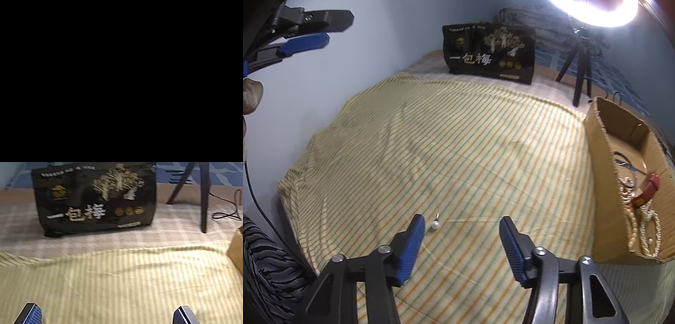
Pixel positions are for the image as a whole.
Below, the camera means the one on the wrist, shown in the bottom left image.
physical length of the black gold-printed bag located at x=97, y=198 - 24 centimetres.
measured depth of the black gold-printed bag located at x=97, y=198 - 44 centimetres.
